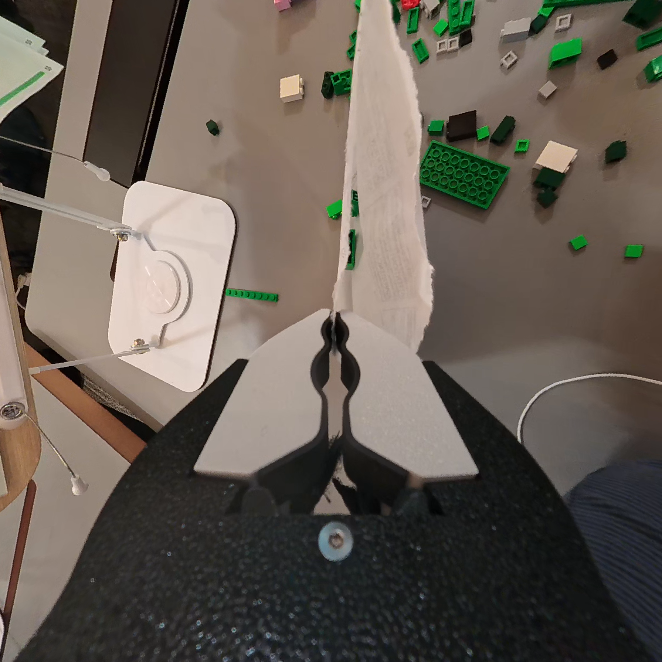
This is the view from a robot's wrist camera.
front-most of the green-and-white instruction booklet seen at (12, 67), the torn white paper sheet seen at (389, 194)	the torn white paper sheet
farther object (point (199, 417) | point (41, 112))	point (41, 112)
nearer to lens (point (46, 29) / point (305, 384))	point (305, 384)
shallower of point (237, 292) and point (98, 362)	point (237, 292)
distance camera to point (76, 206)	40.6 centimeters
